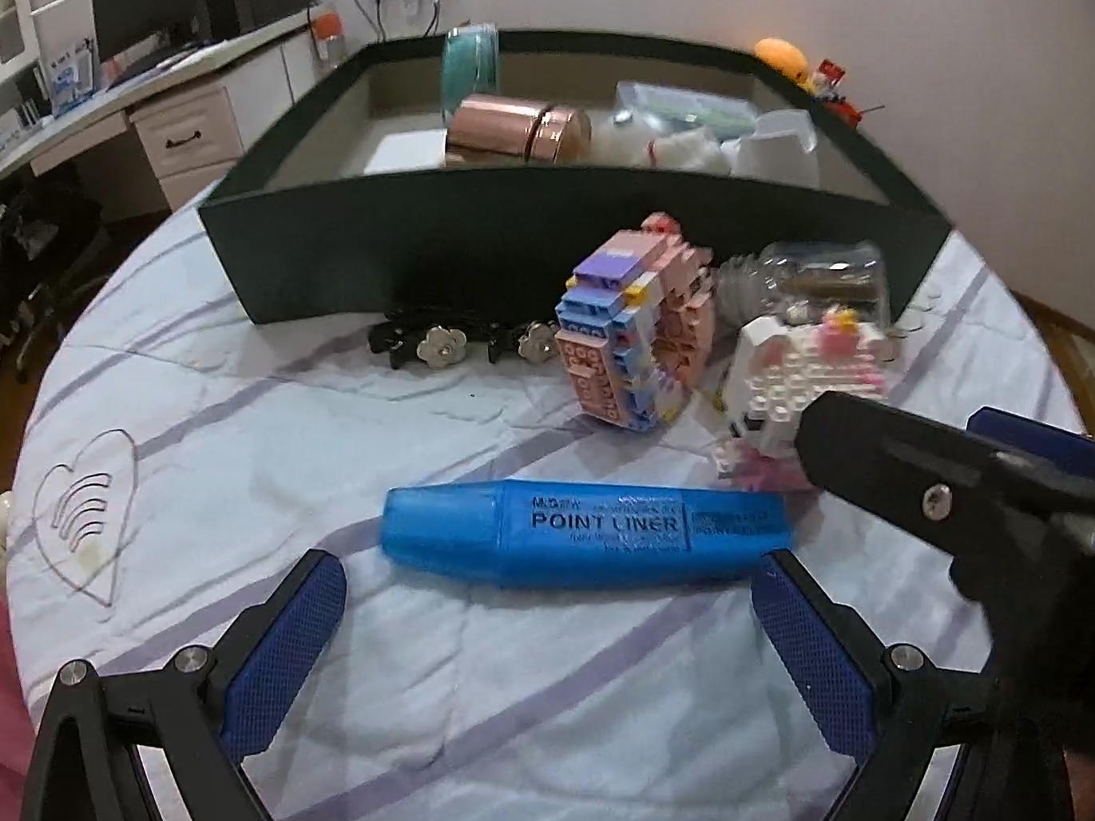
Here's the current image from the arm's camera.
**The blue marker @ <496, 533>: how wide?
1. 10.7 centimetres
2. 2.5 centimetres
3. 5.2 centimetres
4. 22.2 centimetres**
2.

**How far is the blue marker @ <496, 533> from me, looking through this camera?
1. 18.7 centimetres
2. 6.3 centimetres
3. 10.8 centimetres
4. 32.2 centimetres**
3.

